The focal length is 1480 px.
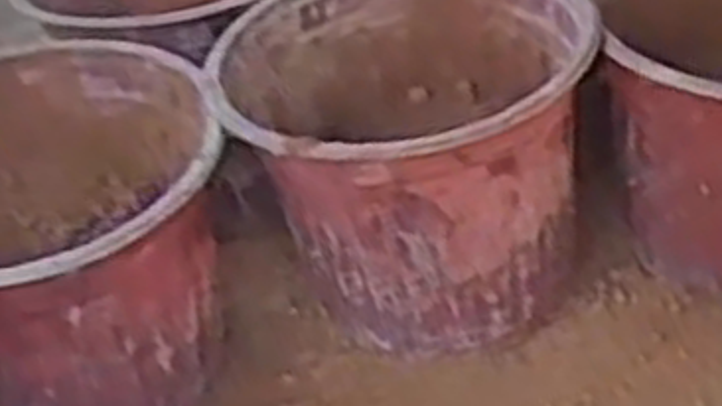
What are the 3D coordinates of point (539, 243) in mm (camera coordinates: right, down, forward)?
(82, 19, 677)

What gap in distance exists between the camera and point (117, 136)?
0.728m

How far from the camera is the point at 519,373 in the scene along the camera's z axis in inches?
27.18

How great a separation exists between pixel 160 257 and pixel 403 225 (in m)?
0.104

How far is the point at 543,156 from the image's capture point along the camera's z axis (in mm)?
642

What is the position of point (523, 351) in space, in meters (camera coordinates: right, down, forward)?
(0.077, 0.071, 0.697)

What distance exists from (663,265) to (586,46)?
0.143 meters

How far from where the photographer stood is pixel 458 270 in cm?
65.7

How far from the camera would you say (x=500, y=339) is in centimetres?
69.4

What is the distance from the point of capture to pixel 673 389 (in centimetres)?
67.0

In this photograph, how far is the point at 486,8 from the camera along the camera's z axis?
72.5 centimetres

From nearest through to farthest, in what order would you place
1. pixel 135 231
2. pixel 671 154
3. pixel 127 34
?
pixel 135 231 < pixel 671 154 < pixel 127 34

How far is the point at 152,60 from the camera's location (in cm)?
71.4

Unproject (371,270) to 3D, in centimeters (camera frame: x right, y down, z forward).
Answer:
(0.5, 3.1, 66.6)

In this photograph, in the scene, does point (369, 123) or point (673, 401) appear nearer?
point (673, 401)

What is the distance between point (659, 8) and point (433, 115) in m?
0.128

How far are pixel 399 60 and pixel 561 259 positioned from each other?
138mm

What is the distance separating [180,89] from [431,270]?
15.3cm

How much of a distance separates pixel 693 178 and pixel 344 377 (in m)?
0.192

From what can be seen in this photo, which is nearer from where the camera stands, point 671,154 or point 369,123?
point 671,154

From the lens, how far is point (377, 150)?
0.601 m

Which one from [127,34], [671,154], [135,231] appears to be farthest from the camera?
[127,34]

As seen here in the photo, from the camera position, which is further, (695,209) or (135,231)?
(695,209)
